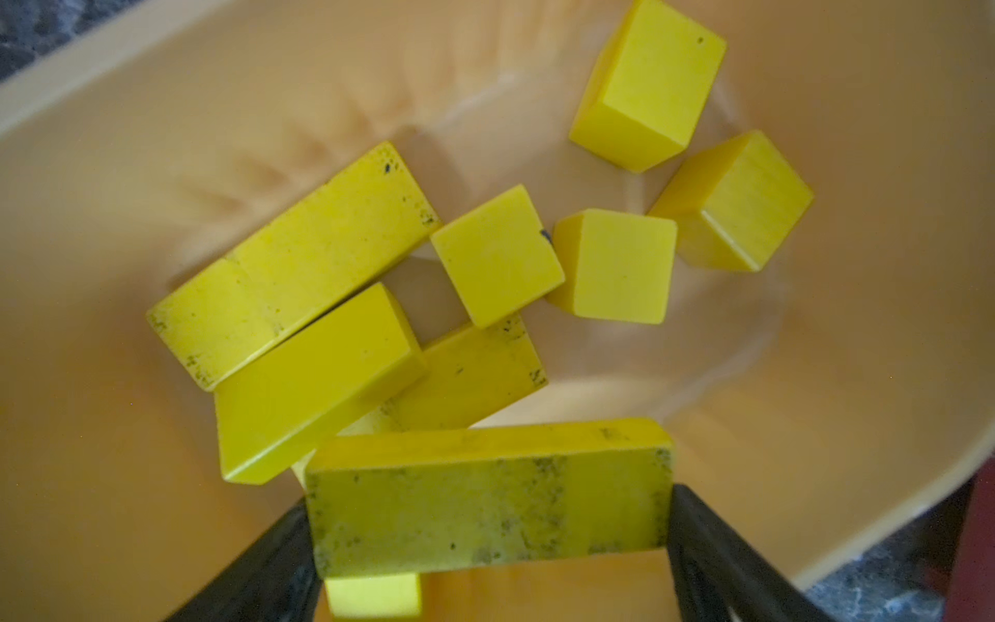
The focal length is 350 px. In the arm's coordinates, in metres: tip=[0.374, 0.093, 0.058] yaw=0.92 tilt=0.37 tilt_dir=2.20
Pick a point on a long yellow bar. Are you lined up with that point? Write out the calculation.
Long yellow bar: pixel (420, 502)
Spot straight below the gripper: (497, 507)
Gap right in the picture ≈ -0.019 m
Gap up in the picture ≈ 0.010 m
Picture right, in the arm's axes = (cos(yaw), sin(yaw)) = (cos(0.92), sin(0.92)) = (0.606, 0.796)
Picture up, in the arm's axes = (-sin(yaw), cos(yaw)) = (-0.796, 0.606)
Move = gap right × picture right + gap up × picture up = -0.019 × (0.606, 0.796) + 0.010 × (-0.796, 0.606) = (-0.019, -0.009) m
Goal = tip + move = (0.374, 0.093) + (-0.019, -0.009) = (0.355, 0.084) m
Distance to move = √((-0.019)² + (-0.009)²) = 0.021 m
Lined up (within 0.02 m)? 0.021 ≥ 0.02, so no
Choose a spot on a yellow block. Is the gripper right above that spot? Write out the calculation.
Yellow block: pixel (326, 247)
Spot straight below the gripper: (497, 507)
Gap right in the picture ≈ -0.052 m
Gap up in the picture ≈ 0.066 m
Picture right, in the arm's axes = (cos(yaw), sin(yaw)) = (cos(0.92), sin(0.92)) = (0.606, 0.796)
Picture up, in the arm's axes = (-sin(yaw), cos(yaw)) = (-0.796, 0.606)
Move = gap right × picture right + gap up × picture up = -0.052 × (0.606, 0.796) + 0.066 × (-0.796, 0.606) = (-0.084, -0.001) m
Goal = tip + move = (0.374, 0.093) + (-0.084, -0.001) = (0.290, 0.092) m
Distance to move = √((-0.084)² + (-0.001)²) = 0.084 m
Lined up (within 0.02 m)? 0.084 ≥ 0.02, so no
